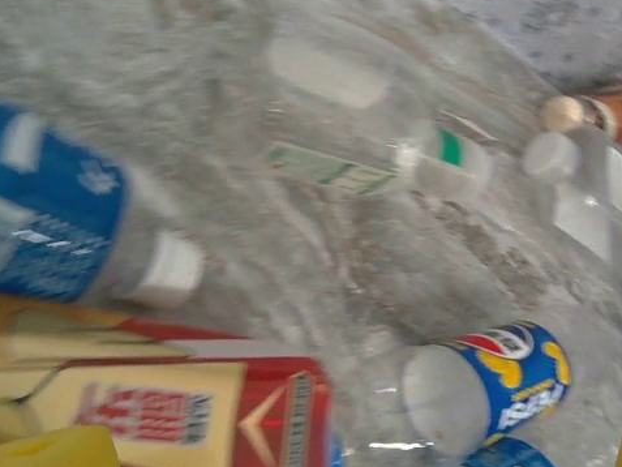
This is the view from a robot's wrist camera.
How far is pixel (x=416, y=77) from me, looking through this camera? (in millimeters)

About 378 millimeters

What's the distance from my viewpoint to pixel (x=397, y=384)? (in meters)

About 0.272 meters

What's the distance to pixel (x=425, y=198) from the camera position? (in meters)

About 0.341 meters

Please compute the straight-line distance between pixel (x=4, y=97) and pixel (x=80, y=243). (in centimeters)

About 9.7 centimeters

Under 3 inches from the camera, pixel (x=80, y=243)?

No

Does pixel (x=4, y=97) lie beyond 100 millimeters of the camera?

Yes

